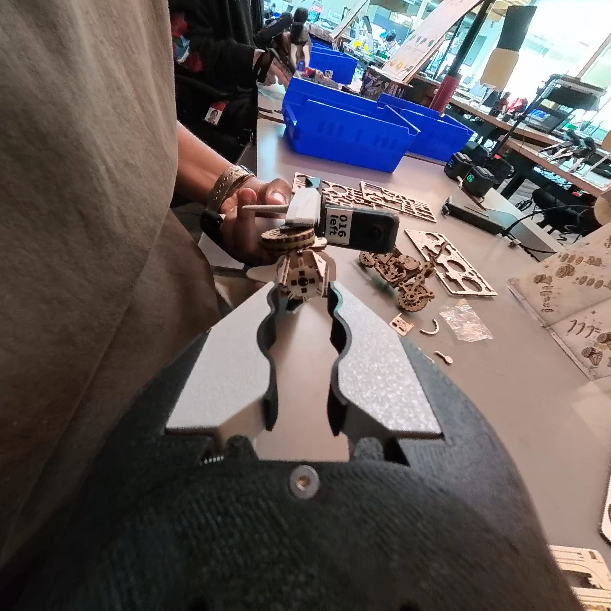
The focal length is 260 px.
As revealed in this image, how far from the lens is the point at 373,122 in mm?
559

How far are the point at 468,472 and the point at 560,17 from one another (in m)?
7.22

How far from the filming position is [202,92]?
864mm

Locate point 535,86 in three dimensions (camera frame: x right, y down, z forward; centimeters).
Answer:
(390.4, -372.0, 435.3)

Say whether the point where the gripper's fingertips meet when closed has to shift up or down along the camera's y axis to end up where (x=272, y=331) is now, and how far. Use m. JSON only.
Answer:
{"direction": "down", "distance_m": 0.025}

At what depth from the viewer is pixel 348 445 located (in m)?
0.21

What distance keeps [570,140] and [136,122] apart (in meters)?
2.51

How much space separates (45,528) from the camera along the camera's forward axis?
123mm

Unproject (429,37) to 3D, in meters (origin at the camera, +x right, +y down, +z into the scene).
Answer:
(0.487, -1.052, 1.007)

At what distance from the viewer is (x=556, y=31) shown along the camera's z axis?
409.5cm

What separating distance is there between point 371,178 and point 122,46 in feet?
1.88

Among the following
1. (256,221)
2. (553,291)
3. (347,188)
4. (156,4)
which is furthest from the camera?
(347,188)

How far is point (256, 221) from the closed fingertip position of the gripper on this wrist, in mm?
120

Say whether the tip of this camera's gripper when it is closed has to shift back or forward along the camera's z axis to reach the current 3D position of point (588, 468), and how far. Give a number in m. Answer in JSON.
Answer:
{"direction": "forward", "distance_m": 0.095}

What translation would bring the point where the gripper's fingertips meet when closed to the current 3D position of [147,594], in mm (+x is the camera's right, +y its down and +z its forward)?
(-23, 57, -115)

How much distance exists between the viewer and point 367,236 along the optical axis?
0.935ft

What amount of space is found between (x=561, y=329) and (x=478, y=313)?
124mm

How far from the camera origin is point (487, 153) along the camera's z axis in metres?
0.73

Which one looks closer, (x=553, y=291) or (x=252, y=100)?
(x=553, y=291)

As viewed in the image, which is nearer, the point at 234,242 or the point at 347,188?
the point at 234,242

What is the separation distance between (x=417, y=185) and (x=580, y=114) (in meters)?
5.91

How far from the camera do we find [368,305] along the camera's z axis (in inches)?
12.67

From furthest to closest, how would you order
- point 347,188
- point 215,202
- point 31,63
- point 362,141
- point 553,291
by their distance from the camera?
point 362,141 > point 347,188 > point 553,291 > point 215,202 > point 31,63

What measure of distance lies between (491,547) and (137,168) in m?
0.20

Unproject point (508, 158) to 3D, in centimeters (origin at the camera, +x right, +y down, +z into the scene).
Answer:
(153.8, -111.5, 194.3)

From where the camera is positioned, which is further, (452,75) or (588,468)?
(452,75)

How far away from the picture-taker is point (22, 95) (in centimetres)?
7.9
